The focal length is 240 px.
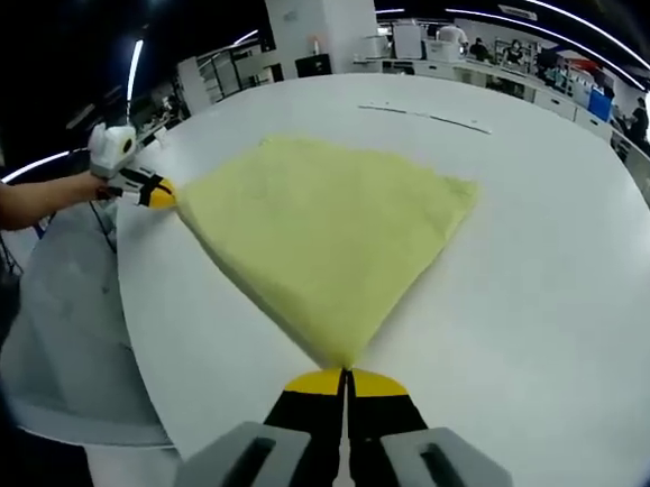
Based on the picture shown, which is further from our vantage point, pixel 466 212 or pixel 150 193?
pixel 150 193

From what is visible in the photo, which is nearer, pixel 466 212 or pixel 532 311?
pixel 532 311

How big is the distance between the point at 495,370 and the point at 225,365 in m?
0.181

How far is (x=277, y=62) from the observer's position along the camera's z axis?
2.549 meters

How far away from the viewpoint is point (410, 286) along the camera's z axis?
0.154 meters

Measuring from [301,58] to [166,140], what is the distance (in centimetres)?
202.2

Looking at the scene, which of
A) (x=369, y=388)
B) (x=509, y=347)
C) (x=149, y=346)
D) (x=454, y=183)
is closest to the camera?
(x=369, y=388)

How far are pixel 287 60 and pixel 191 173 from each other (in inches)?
117.69

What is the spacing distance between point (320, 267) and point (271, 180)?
0.167m

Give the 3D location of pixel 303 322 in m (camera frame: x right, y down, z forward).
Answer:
(-0.015, 0.053, 0.152)

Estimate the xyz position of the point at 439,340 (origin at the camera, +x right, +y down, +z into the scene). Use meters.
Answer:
(0.071, 0.060, 0.126)

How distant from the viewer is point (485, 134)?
0.308 m

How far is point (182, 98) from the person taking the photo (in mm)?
3947

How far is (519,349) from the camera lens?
104 mm

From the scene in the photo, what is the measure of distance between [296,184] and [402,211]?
0.427ft

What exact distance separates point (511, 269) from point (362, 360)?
13.6 cm

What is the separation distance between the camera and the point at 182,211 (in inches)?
12.07

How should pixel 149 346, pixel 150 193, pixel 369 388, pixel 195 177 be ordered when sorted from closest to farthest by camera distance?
1. pixel 369 388
2. pixel 149 346
3. pixel 150 193
4. pixel 195 177

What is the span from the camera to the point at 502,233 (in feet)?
0.554

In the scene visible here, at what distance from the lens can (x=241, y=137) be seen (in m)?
0.492

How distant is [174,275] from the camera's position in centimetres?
21.8

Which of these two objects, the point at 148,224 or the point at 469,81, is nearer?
the point at 148,224

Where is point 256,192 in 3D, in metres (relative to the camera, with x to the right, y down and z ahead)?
(-0.084, -0.063, 0.279)
